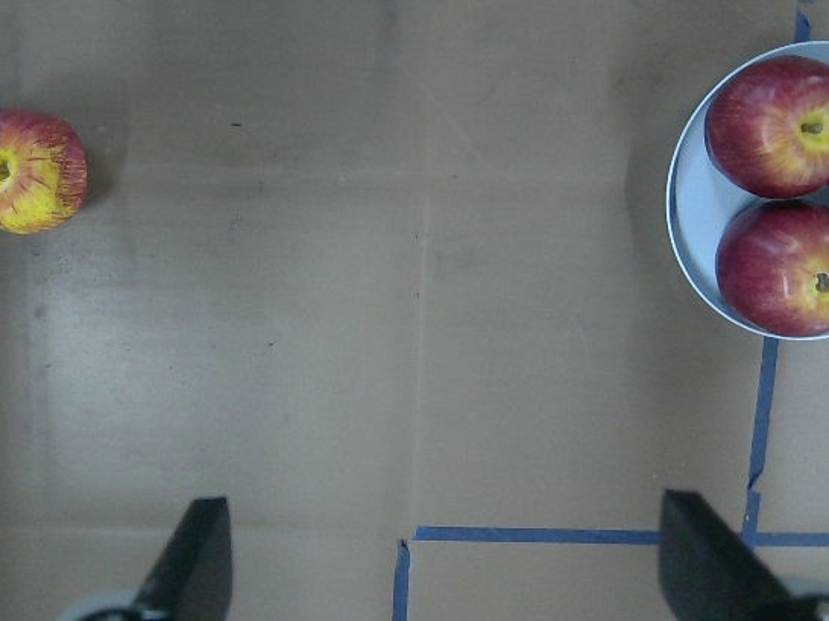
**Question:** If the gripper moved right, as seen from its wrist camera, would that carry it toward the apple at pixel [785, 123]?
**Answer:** yes

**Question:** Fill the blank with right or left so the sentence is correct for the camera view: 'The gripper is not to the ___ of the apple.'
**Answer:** right

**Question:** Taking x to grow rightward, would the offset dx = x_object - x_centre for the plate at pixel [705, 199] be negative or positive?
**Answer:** positive

